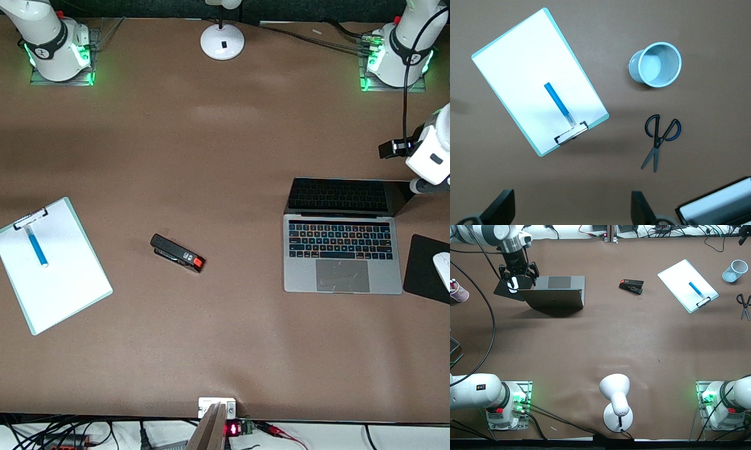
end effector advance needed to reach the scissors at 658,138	37.0 cm
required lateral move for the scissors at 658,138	right
